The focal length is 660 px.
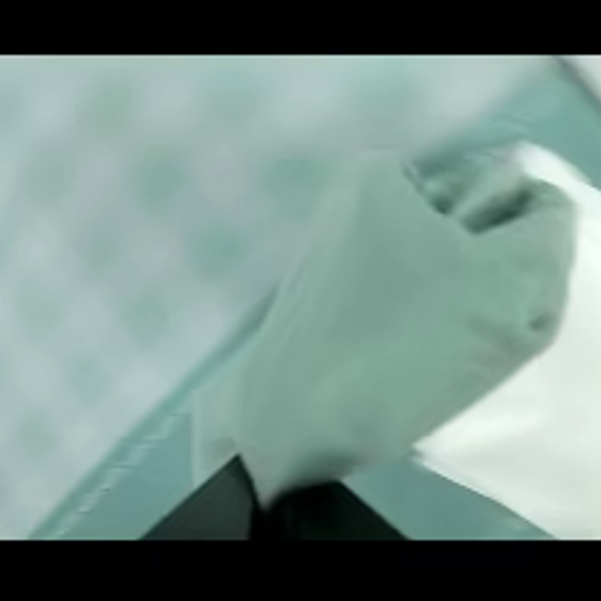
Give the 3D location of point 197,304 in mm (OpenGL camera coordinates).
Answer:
(-83, -3, -536)

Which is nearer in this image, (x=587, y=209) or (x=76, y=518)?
(x=587, y=209)

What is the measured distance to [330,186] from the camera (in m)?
0.497

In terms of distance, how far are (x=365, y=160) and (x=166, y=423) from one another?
26.8cm

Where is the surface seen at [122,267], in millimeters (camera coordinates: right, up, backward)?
(-151, 28, -556)

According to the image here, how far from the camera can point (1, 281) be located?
59.5cm

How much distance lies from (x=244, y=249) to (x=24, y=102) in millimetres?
245

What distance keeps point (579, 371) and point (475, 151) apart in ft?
0.527

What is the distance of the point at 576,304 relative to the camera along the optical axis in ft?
1.328

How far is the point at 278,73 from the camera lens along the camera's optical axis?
0.506 metres

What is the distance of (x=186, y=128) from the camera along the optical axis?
0.532 metres

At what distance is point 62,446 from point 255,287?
24.0 centimetres

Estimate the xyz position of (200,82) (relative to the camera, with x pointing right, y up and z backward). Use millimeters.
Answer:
(-79, 171, -527)

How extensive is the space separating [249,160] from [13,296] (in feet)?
0.845

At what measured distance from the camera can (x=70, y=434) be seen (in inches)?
22.90

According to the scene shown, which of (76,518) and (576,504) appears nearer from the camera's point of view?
(576,504)

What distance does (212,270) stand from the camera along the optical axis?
0.530 m

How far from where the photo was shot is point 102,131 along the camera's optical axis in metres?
0.557

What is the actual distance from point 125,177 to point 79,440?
23.6 cm

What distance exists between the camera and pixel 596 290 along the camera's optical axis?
406 mm
